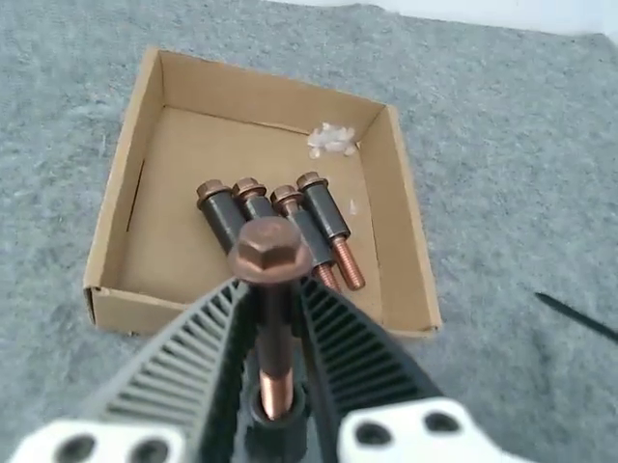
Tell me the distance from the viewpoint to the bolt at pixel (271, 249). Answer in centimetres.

10.3cm

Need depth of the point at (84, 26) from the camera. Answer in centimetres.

29.9cm

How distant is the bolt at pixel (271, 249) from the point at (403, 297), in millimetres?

147mm

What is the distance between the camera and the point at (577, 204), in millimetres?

361mm

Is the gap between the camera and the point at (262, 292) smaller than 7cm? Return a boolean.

false

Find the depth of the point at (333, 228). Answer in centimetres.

24.6cm

